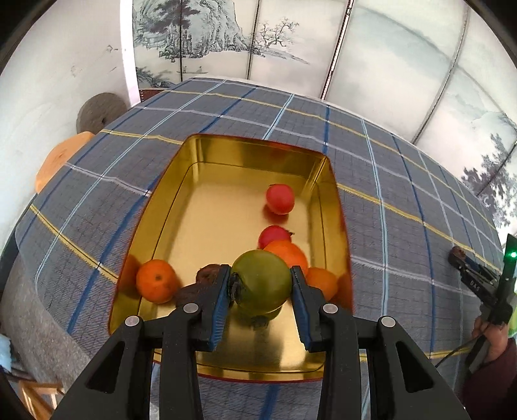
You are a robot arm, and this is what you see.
| the smaller orange located at (157, 279) range from camera | 5.4 inches |
| object width the red fruit located at (279, 194) | 1.2 inches |
| closer to camera (the red fruit located at (279, 194) vs the large glossy orange located at (288, 251)) | The large glossy orange |
